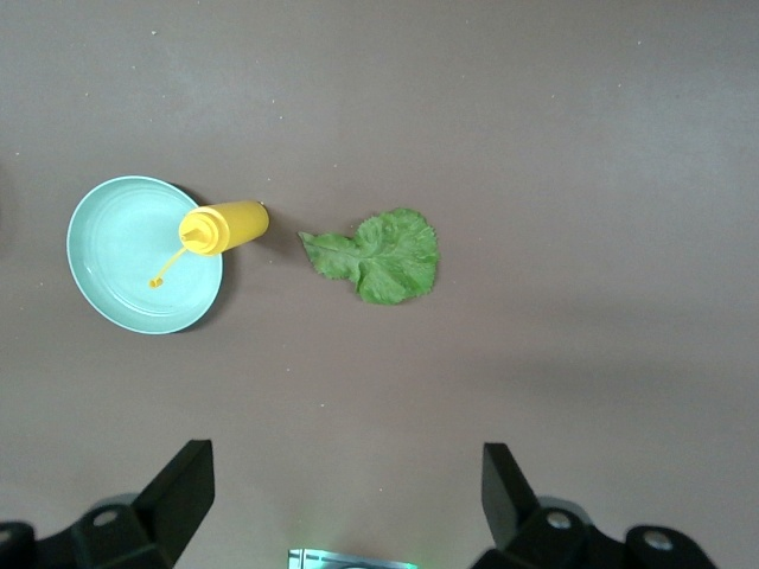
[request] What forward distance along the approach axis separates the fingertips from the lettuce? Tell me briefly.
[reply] 40.1 cm along the approach axis.
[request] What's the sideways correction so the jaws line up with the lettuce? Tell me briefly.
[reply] Around 0.9 cm to the right.
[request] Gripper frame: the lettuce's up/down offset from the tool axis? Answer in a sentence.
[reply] Offset is 5.3 cm up.
